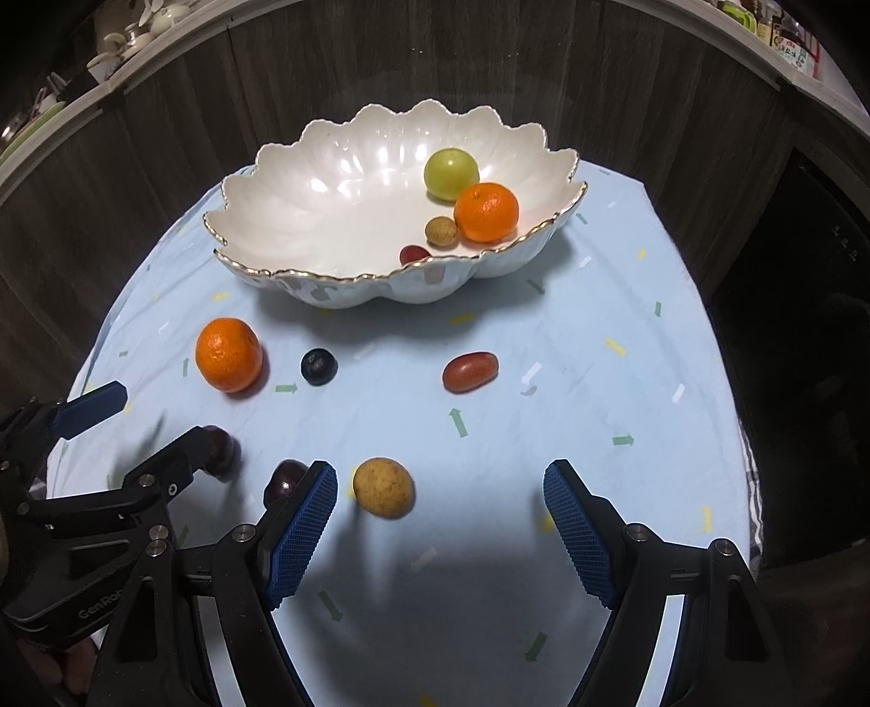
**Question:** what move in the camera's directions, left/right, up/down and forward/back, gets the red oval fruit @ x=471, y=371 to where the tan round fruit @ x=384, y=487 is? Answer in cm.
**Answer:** 4.0 to the left / 4.9 down / 3.9 back

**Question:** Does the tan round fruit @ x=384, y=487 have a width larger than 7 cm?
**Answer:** no

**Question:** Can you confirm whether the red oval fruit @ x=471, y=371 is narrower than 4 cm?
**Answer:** yes

